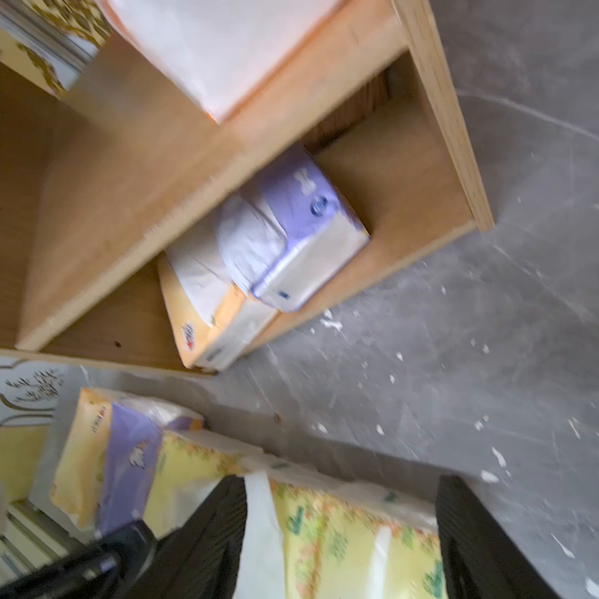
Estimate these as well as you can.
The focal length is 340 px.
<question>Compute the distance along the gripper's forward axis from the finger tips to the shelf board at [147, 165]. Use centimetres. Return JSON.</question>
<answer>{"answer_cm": 15.9}</answer>
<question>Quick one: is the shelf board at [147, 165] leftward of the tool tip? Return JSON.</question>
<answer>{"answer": true}</answer>
